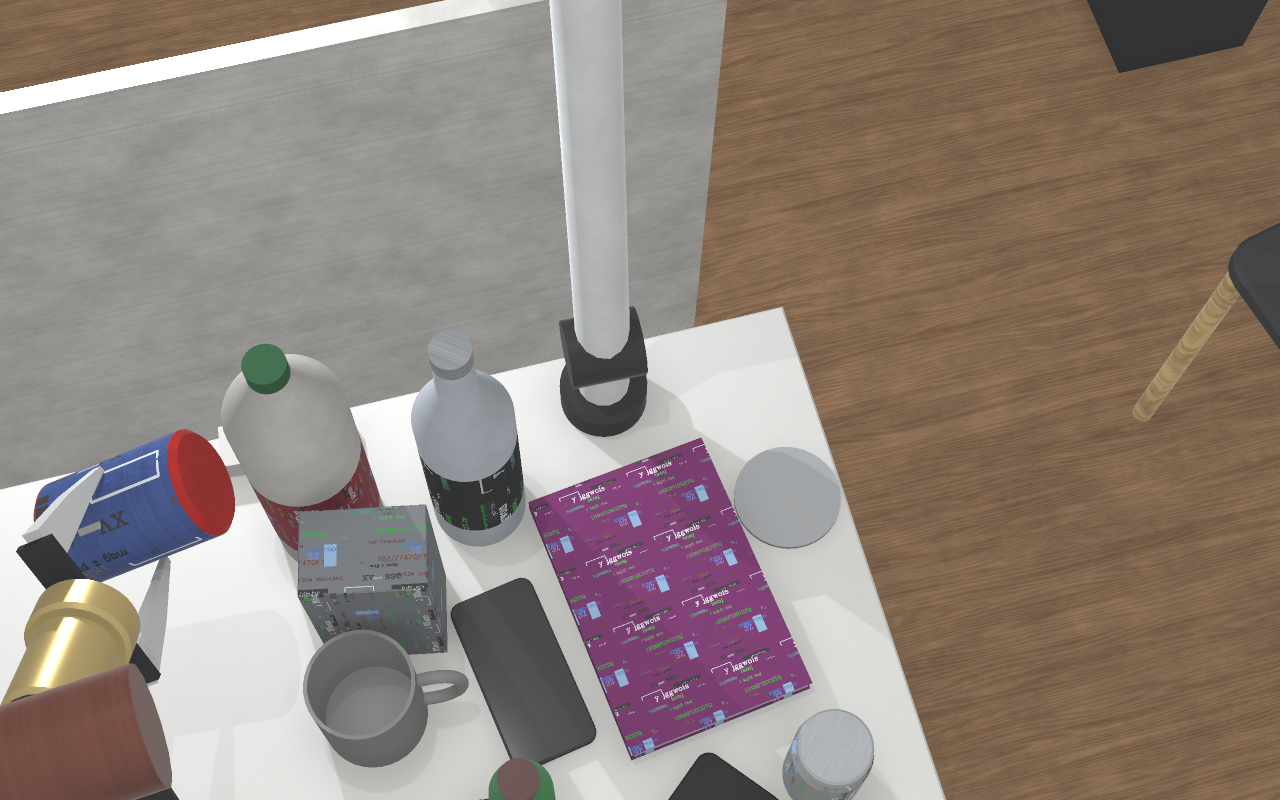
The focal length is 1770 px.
the phone located at 523,673 camera depth: 1.40 metres
measured depth of the jar located at 828,757: 1.28 metres
closest between pixel 751,285 and the book located at 668,598: the book located at 668,598
depth at the mug located at 372,697: 1.40 metres
far object pixel 1193,311 vs pixel 3,297: pixel 1193,311
depth at pixel 518,408: 1.50 metres
nearer of pixel 1230,527 and pixel 505,557: pixel 505,557
point-to-point distance the phone located at 523,673–the mug located at 372,697: 0.12 metres
